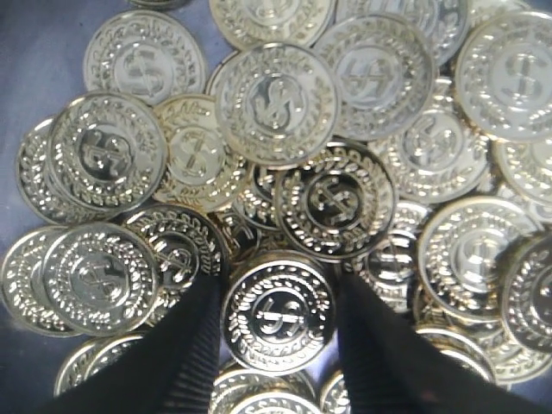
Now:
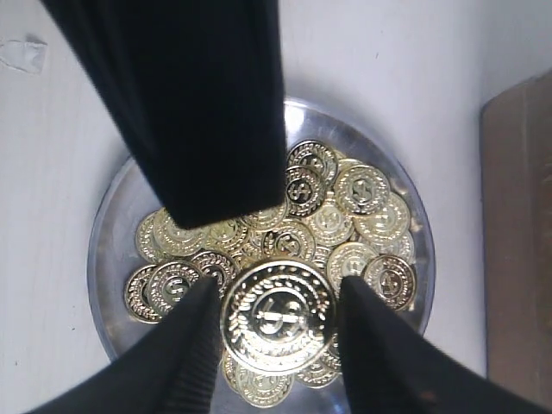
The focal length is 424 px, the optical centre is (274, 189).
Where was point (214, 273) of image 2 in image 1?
[176, 251]
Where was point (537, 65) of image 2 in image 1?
out of view
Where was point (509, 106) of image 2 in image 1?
out of view
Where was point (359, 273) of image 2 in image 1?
[490, 266]
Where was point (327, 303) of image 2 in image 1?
moved
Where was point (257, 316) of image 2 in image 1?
moved
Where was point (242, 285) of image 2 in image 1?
moved
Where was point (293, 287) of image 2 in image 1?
moved
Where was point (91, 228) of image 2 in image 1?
out of view
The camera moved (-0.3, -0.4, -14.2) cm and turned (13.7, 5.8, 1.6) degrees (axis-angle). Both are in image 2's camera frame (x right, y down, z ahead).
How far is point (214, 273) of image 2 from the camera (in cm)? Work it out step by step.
Match in image 1: (176, 251)
Lens distortion: small
Without the rotation = (176, 251) rotated by (-13.7, -5.8, -1.6) degrees = (124, 368)
Parallax in y = 368 - 273 = 95 px
Pixels from centre = 368 - 189 = 179 px
Depth = (focal length × move down - pixels from centre × move ahead) / parallax = (424 × (-0.4) - 179 × (-14.2)) / 95 = (-169.6 - (-2541.8)) / 95 = 2372.2 / 95 = 25.0 cm
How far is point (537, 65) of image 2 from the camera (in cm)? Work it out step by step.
Match in image 1: out of view, so can't triangulate
Depth ≈ 28.5 cm
